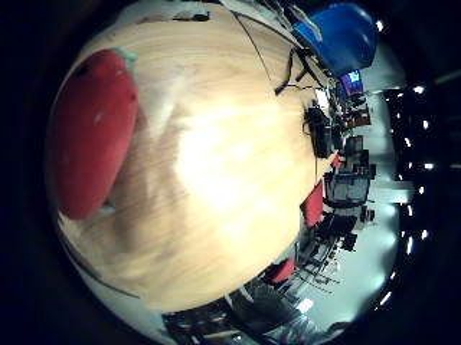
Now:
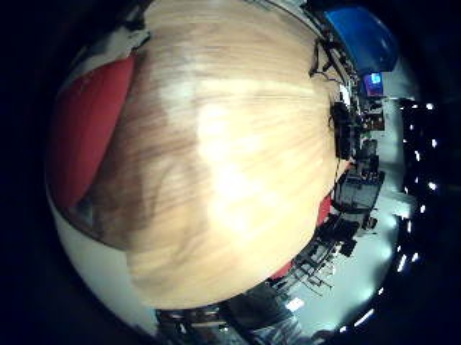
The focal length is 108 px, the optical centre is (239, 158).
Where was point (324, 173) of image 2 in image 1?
[304, 174]
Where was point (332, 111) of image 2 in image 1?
[306, 117]
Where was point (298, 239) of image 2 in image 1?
[285, 233]
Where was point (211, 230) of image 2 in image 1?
[204, 221]
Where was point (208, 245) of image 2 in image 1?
[203, 234]
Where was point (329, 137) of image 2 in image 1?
[304, 141]
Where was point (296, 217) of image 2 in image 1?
[275, 212]
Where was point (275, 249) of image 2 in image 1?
[262, 241]
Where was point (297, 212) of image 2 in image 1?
[275, 207]
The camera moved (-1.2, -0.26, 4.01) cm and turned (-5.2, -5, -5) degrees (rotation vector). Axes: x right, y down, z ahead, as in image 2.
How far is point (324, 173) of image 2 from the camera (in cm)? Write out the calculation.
Same point in image 1: (304, 174)
Lens distortion: too large to triangulate
Depth by eye: about 26.1 cm
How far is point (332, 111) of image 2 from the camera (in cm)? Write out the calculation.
Same point in image 1: (306, 117)
Lens distortion: too large to triangulate
Depth by eye: about 26.1 cm
